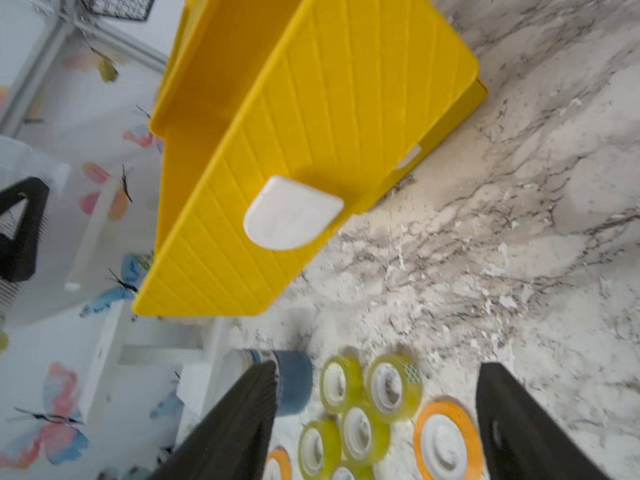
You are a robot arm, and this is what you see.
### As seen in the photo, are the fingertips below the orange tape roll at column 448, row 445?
nope

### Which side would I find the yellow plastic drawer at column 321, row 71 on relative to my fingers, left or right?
left

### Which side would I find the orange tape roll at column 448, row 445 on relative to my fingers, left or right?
right

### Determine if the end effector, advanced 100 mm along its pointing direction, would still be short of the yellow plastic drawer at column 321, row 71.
nope

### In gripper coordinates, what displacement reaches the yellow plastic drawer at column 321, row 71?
left 15 mm, up 77 mm, forward 47 mm

